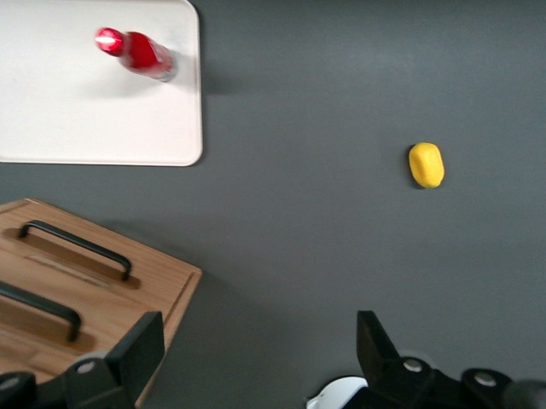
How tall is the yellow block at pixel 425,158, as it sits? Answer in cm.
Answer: 4.7cm
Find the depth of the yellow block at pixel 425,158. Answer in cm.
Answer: 54.7cm
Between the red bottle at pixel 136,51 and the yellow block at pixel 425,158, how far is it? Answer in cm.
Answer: 46.0cm
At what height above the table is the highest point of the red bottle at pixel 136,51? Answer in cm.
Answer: 17.9cm
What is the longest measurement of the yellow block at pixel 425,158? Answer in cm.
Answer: 7.8cm
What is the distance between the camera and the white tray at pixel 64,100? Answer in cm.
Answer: 54.9cm
